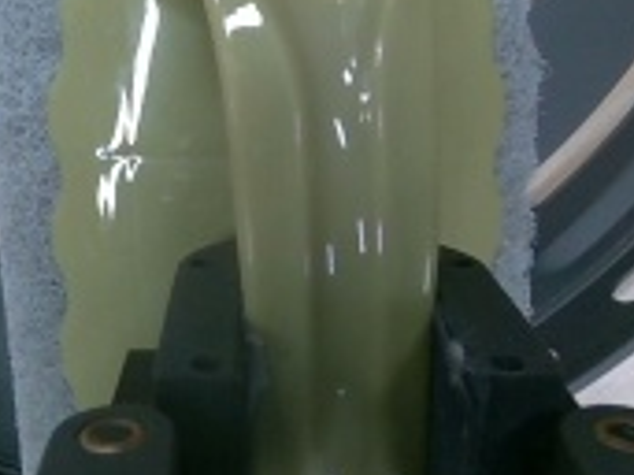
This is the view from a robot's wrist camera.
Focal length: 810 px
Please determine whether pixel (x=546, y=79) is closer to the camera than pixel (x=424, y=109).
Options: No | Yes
No
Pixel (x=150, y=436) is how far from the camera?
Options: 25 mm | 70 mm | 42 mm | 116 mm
70 mm
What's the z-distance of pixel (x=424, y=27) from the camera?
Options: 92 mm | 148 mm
92 mm
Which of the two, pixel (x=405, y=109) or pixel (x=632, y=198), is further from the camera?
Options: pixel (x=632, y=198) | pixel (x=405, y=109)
pixel (x=632, y=198)
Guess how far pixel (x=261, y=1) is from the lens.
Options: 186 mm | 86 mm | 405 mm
86 mm
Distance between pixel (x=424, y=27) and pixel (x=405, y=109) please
10 mm
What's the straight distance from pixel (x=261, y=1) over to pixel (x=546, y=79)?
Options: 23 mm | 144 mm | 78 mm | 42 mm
144 mm
